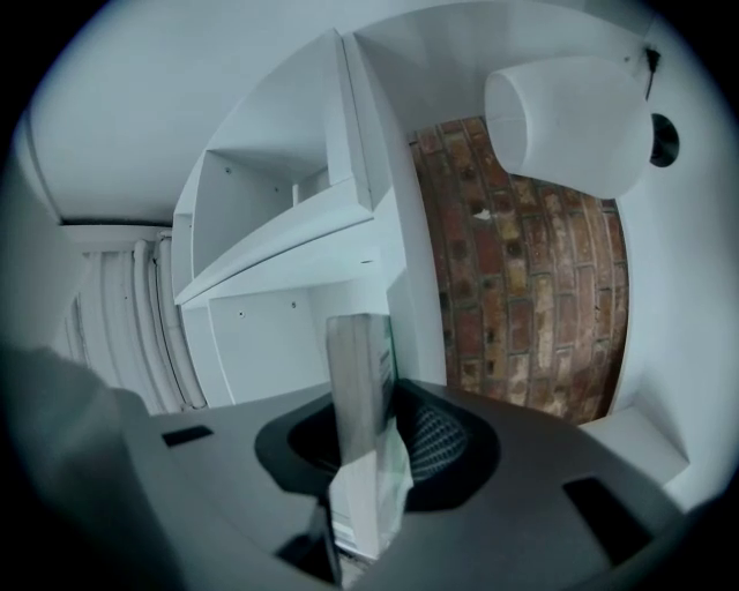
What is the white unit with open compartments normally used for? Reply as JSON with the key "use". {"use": "storing or displaying things"}
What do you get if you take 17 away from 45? 28
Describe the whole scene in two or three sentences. A gripper holds a thin, pale, flat object in front of white open shelves. To the right is a patch of reddish-brown brick with a rounded white object in front of it, and a white ribbed fixture that looks like a radiator is on the left. The view is curved by a wide-angle lens, with dark corners.
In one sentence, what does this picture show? It shows a wide-angle view of a gripper holding a thin, pale object near white shelving and exposed brick.
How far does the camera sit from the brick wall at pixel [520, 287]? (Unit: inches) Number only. 12.3
